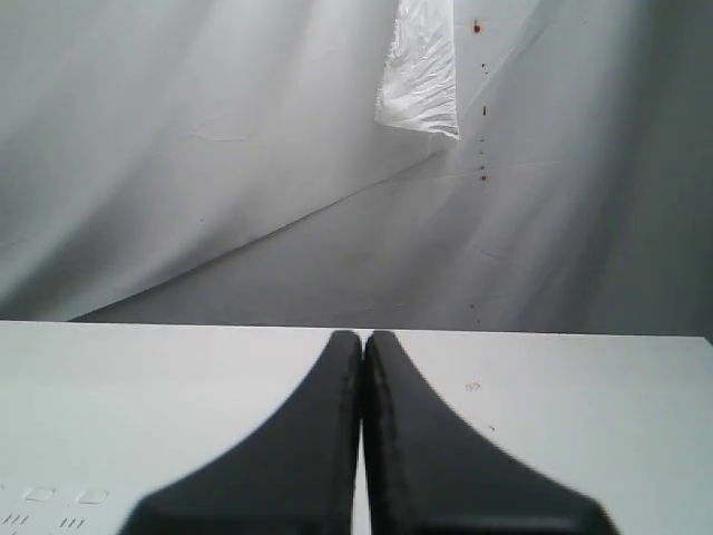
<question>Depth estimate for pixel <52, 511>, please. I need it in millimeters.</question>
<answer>around 393 mm</answer>
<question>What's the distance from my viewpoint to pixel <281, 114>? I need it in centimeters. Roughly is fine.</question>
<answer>around 100 cm</answer>
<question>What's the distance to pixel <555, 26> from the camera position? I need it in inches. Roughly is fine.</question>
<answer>around 36 in</answer>
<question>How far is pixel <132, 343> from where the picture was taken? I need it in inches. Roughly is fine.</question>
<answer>around 28 in</answer>
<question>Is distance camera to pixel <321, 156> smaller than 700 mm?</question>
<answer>no</answer>
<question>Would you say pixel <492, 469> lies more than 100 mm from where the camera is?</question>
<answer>no</answer>
